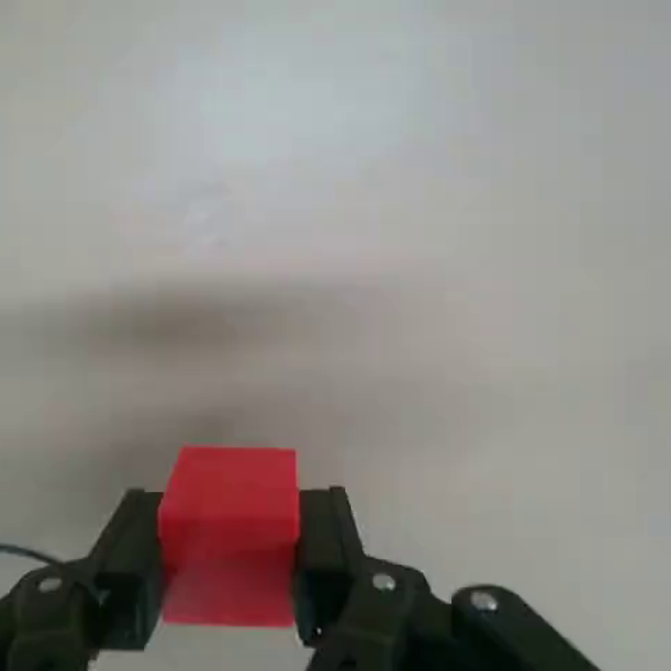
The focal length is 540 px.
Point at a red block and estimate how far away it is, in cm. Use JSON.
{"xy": [249, 562], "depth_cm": 12.1}
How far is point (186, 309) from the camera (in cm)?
23.9
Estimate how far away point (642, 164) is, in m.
0.237
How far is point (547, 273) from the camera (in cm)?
24.6
